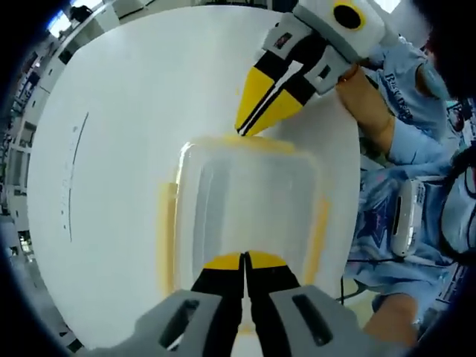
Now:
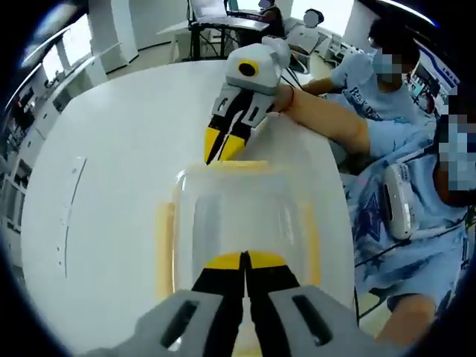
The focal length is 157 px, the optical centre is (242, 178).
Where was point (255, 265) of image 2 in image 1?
on the gripper
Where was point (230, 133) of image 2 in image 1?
moved
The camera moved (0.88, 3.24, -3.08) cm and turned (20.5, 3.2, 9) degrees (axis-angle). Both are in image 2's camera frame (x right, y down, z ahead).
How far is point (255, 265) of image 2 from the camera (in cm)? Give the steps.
Match in image 1: it moves with the camera, so can't triangulate
Depth ≈ 8.2 cm
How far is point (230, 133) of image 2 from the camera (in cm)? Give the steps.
Match in image 1: it moved, so can't triangulate
Depth ≈ 20.1 cm
